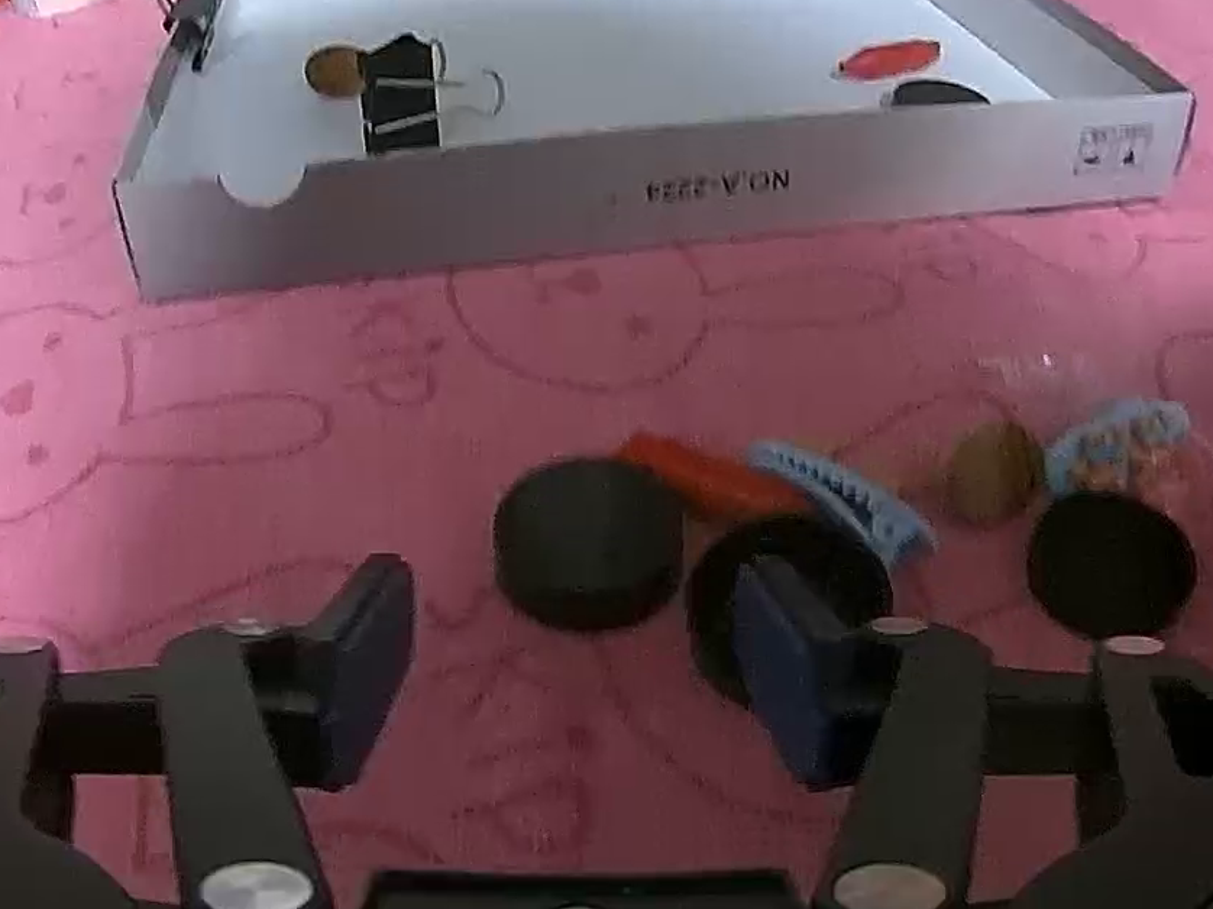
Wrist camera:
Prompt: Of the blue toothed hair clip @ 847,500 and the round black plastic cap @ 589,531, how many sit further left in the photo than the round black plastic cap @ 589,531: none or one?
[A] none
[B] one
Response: [A] none

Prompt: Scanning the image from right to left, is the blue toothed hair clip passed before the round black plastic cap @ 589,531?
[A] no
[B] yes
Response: [B] yes

